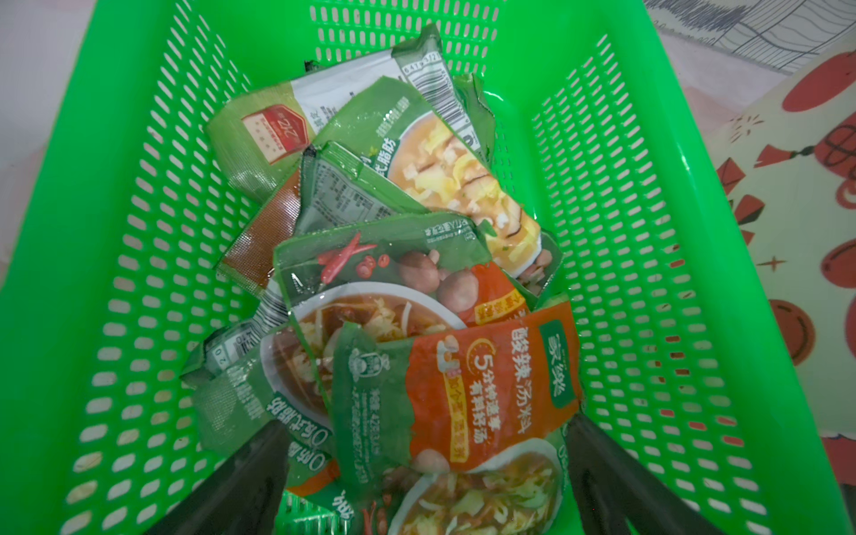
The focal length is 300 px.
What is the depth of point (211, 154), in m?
0.15
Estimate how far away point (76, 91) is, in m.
0.10
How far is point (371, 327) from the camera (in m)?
0.12
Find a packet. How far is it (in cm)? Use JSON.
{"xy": [388, 125], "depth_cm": 15.0}
